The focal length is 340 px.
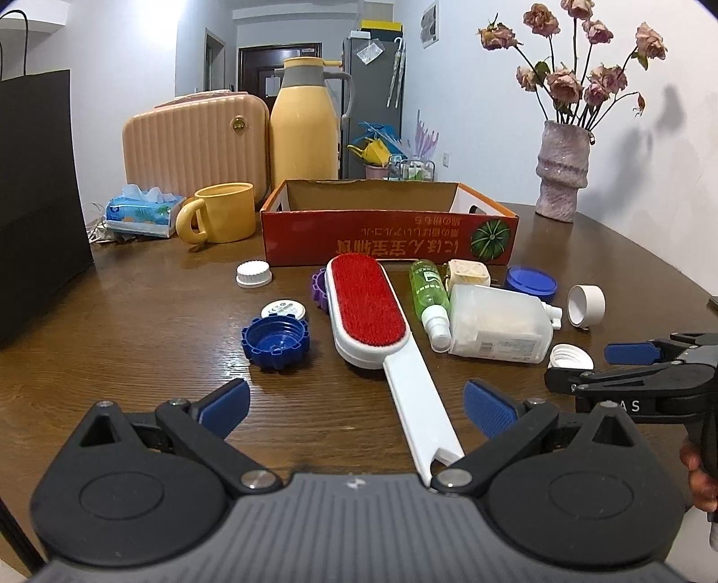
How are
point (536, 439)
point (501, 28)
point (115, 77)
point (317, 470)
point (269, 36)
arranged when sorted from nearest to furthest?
point (536, 439) < point (317, 470) < point (501, 28) < point (115, 77) < point (269, 36)

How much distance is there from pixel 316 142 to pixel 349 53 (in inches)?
107.73

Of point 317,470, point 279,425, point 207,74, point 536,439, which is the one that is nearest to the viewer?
point 536,439

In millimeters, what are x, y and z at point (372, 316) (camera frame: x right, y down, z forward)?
(11, 13, 249)

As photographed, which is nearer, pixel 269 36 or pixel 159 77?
pixel 159 77

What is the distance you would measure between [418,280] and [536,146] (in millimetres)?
1114

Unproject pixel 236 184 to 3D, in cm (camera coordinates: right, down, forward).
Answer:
(-20.3, -19.3, 51.8)

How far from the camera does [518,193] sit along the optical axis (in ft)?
4.027

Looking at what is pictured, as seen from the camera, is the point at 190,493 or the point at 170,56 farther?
the point at 170,56

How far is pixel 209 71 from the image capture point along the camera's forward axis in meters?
3.000

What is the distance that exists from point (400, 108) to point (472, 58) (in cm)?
153.0

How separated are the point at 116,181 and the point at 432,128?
8.883 ft

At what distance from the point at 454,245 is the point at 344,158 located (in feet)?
9.838

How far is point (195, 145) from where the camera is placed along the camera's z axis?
539mm

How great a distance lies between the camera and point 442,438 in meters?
0.174

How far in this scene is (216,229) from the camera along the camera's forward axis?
46.8 centimetres

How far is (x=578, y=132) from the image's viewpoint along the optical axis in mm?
571

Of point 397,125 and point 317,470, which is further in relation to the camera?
point 397,125

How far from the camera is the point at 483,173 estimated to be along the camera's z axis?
1494 mm

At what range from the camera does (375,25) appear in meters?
2.450

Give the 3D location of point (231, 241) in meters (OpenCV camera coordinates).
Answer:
(-0.193, -0.089, 0.485)

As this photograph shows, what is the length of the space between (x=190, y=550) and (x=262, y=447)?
162 mm

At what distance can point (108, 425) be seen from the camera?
7.3 centimetres
